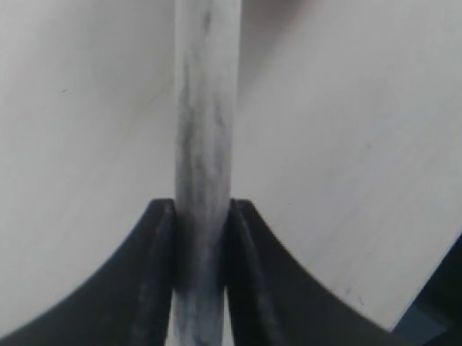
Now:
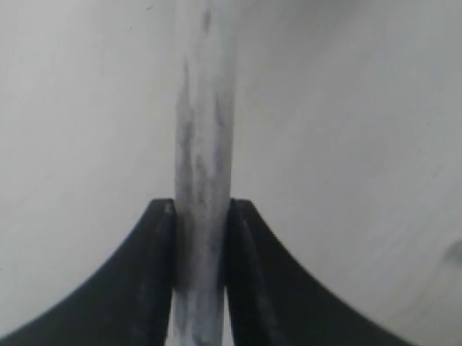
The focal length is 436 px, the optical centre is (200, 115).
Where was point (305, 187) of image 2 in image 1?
hidden
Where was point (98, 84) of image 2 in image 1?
[2, 152]
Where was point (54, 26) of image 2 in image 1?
out of view
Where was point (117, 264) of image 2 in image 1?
on the gripper
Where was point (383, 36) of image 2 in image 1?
[254, 129]
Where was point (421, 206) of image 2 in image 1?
hidden
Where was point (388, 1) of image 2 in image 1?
[258, 102]
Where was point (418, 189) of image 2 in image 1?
hidden
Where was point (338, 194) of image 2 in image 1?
hidden
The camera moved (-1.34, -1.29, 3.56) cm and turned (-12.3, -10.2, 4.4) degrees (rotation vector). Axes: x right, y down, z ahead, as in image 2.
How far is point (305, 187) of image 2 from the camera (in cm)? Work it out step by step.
In image 1: hidden, so can't triangulate
Depth: about 24.6 cm
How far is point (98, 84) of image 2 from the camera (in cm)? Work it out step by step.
In image 1: (2, 152)
Lens distortion: small
With the camera's turn undone = (2, 152) rotated by (12.3, 10.2, -4.4) degrees = (89, 70)
Shift in y = 70 - 84 = -14 px
Pixels from centre = 70 - 115 = -45 px
Depth = (focal length * move down - pixels from centre * move ahead) / shift = (436 * (-1.29) - (-45) * 3.56) / (-14) = (-562.44 - (-160.2)) / (-14) = -402.24 / (-14) = 28.7 cm
